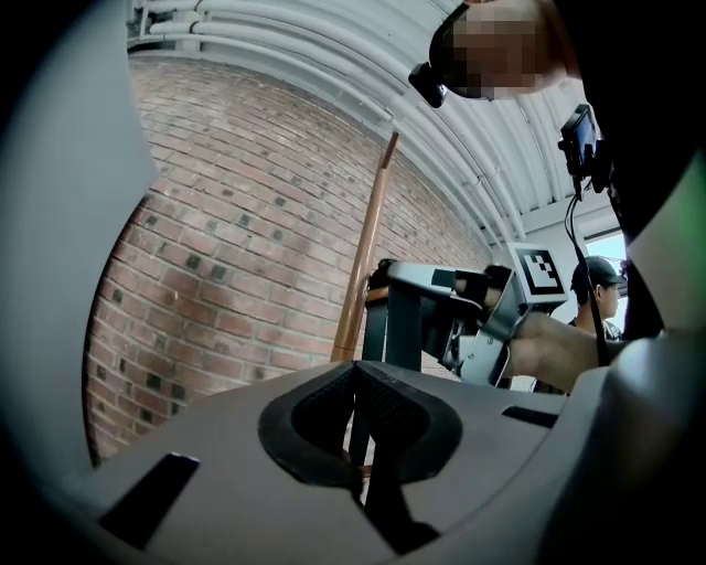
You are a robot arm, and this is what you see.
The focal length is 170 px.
Operator: The surface at [300, 391] from the surface at [343, 243], distance?
Robot: 580 mm or so.
Operator: Would you say the surface at [323, 233] is behind the surface at [266, 374], depth-wise, from the camera's view?
Robot: yes
Operator: what is distance between the surface at [266, 374] and the surface at [444, 159]
Robot: About 1649 mm, straight-line.
Operator: How far back from the lens is the surface at [444, 159]?
Robot: 1020 mm, roughly.
